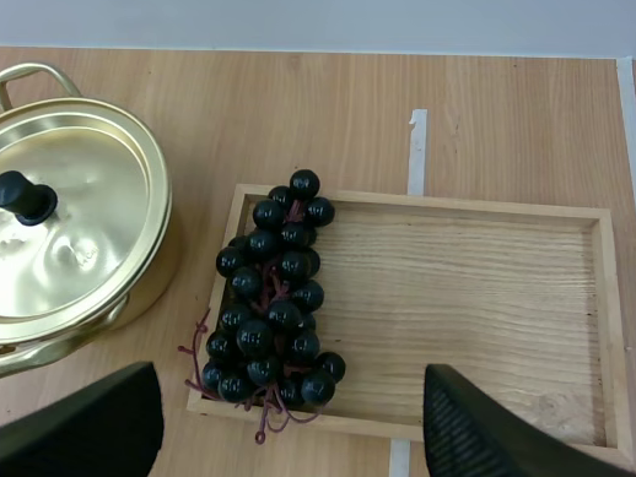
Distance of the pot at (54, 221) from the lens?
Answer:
Around 29.9 cm
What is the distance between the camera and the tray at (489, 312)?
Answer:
Around 30.6 cm
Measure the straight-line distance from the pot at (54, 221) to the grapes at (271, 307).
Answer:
Around 14.4 cm
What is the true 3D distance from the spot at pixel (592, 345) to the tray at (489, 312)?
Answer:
Around 6.7 cm
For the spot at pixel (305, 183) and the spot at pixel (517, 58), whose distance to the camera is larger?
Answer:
The spot at pixel (517, 58)
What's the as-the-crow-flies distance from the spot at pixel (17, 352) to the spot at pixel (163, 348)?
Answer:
Around 10.1 cm
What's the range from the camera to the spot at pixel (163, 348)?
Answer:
Around 33.7 cm
